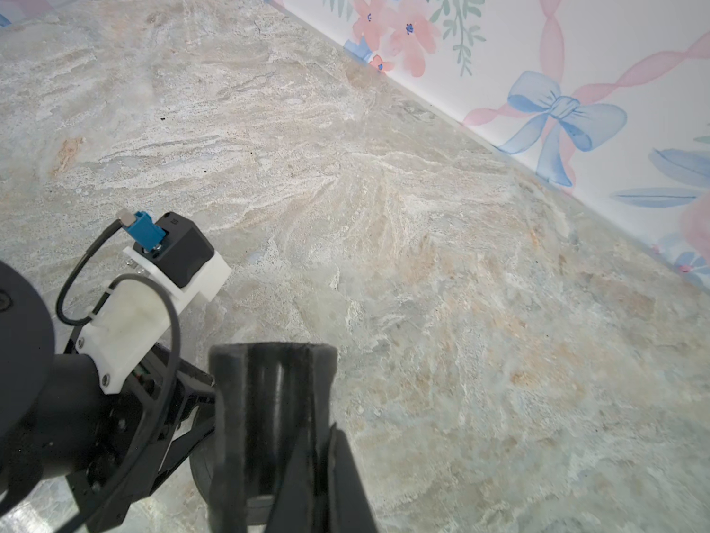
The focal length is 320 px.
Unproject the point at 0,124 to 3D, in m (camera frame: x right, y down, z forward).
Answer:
(-0.389, -0.146, 0.311)

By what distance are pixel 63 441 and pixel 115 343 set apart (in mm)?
45

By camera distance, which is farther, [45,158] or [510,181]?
[510,181]

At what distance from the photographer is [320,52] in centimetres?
51.0

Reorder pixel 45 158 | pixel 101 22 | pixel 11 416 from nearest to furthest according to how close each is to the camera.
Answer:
pixel 11 416 → pixel 45 158 → pixel 101 22

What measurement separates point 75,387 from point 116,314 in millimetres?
37

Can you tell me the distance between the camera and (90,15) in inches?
16.10

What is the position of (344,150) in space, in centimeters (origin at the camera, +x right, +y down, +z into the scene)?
(-1.6, -14.7, 43.4)

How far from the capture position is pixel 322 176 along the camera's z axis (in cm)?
40.5

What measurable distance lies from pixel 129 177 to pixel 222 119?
0.134 m

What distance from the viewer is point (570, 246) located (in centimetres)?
48.0

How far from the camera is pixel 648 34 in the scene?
38.5 centimetres

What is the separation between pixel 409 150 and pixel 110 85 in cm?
40.2

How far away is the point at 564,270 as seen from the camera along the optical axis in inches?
17.98

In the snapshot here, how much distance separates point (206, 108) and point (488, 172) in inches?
16.09

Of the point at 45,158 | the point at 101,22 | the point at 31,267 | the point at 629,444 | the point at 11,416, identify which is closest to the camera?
the point at 11,416

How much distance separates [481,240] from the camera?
43.5 cm

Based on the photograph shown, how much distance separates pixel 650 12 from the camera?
374 millimetres

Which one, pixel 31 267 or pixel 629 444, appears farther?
pixel 629 444

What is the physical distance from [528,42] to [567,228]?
0.242m

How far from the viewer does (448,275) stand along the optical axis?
39.6cm

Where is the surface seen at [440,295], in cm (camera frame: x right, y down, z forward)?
(9.6, 3.2, 38.1)
